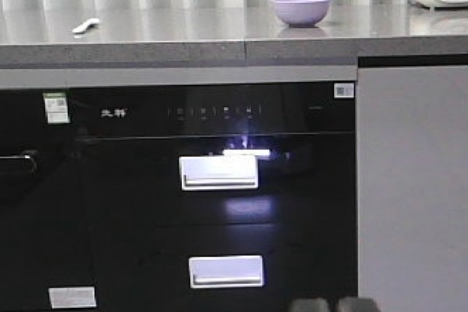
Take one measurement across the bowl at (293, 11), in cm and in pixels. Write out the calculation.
True size ~ 11.3 cm
Edge pixels: (275, 11), (327, 11)
Size in the image = 327 - 275 = 52 px
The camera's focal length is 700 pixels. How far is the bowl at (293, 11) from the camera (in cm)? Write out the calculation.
Distance = focal length * true size / size in the image = 700 * 11.3 / 52 = 152.1 cm
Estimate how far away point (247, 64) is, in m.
1.399
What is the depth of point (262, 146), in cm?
146.0
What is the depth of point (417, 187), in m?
1.496
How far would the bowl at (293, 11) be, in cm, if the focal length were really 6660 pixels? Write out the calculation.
Distance = focal length * true size / size in the image = 6660 * 11.3 / 52 = 1447.3 cm
